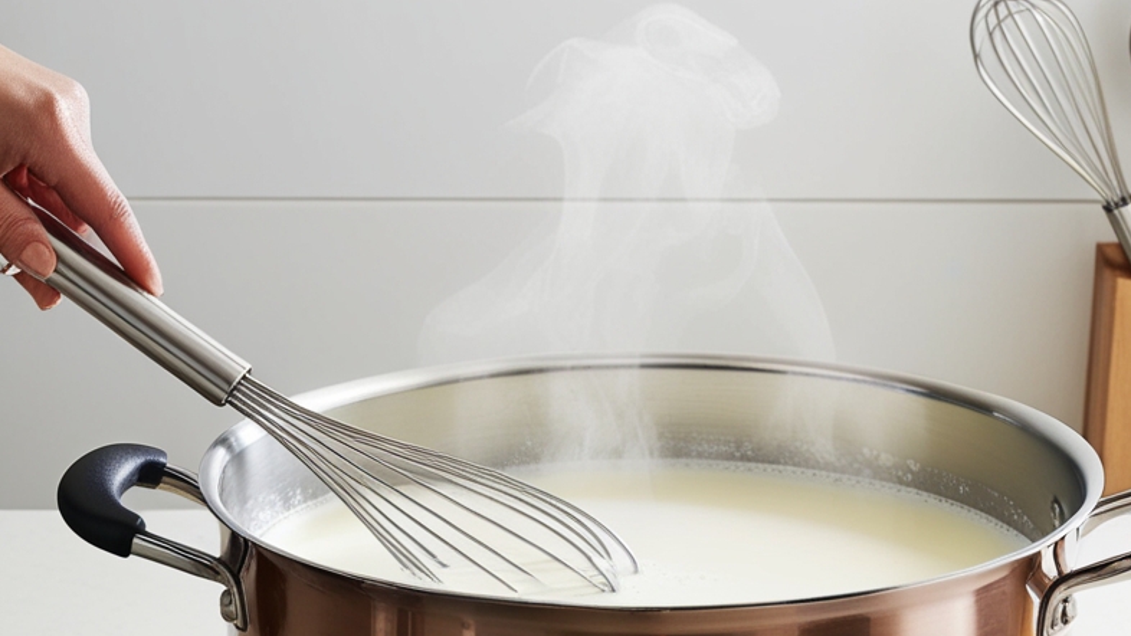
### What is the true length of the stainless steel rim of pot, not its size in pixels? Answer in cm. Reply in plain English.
A ruler laid along the stainless steel rim of pot would read about 31.0 cm.

